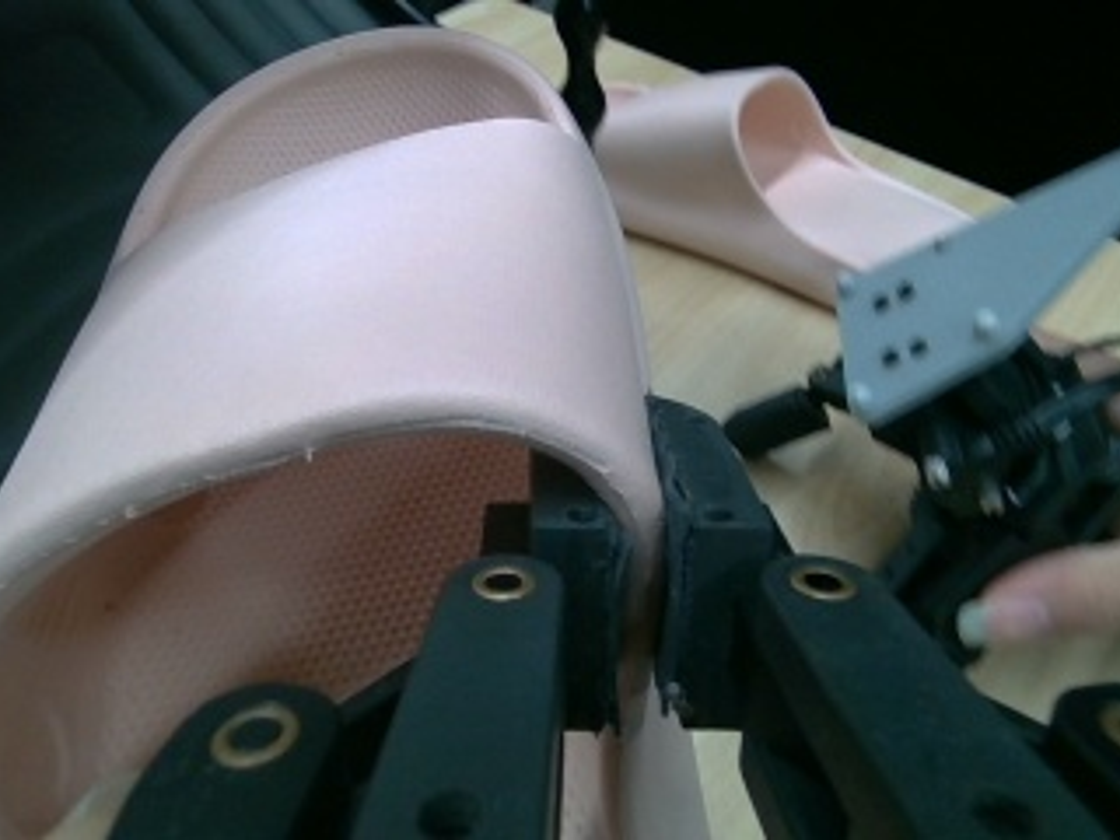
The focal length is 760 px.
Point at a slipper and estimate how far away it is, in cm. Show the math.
Pixel: (736, 183)
Edge pixels: (745, 267), (812, 94)
Apparent size = sqrt((812 - 745)**2 + (267 - 94)**2) = 186 px
Actual size ~ 9.9 cm
Depth = focal length * actual size / apparent size = 760 * 9.9 / 186 = 40.5 cm
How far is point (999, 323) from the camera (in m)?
0.20
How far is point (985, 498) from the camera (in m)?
0.22
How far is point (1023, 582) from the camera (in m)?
0.22
